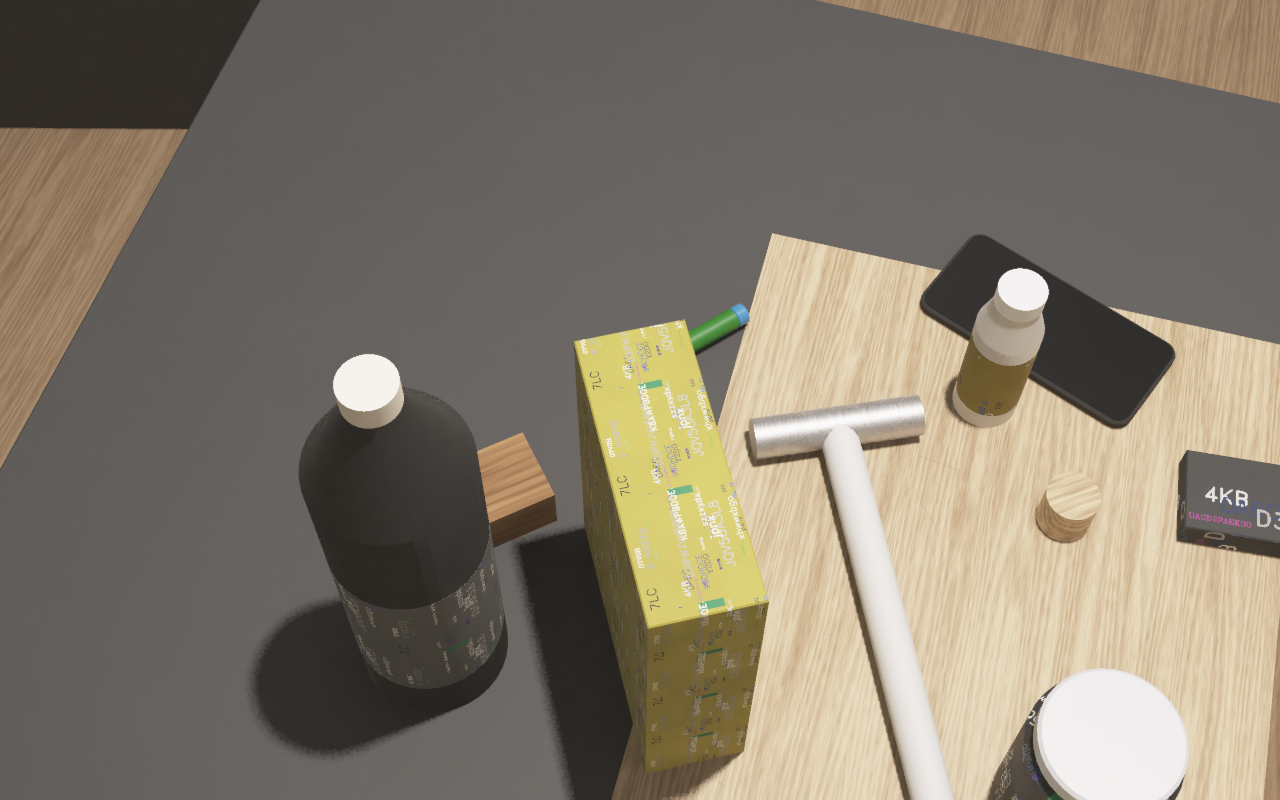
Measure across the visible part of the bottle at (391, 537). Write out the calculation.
Real span ~ 8.5 cm
Endpoints: (327, 561), (485, 503)
Span in pixels = sqrt((485 - 327)**2 + (561 - 503)**2) = 168 px
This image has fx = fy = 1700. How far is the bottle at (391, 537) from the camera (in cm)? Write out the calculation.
Distance = focal length * real span / span in pixels = 1700 * 8.5 / 168 = 86.0 cm
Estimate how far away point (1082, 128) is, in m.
1.242
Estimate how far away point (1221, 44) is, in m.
2.338
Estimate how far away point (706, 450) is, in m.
0.854
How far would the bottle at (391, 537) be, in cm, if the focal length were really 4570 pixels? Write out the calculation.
Distance = focal length * real span / span in pixels = 4570 * 8.5 / 168 = 231.2 cm
